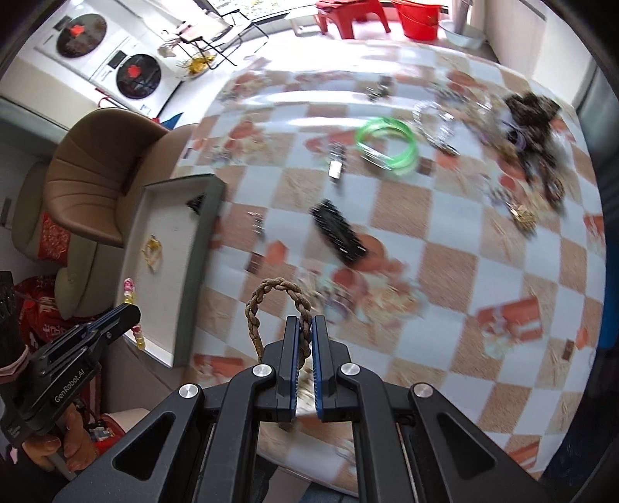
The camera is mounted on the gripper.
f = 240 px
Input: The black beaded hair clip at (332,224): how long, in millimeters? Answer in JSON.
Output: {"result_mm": 81}
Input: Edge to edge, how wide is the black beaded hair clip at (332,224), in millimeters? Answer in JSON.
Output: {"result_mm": 30}
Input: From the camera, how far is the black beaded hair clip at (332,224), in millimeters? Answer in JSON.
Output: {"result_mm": 266}
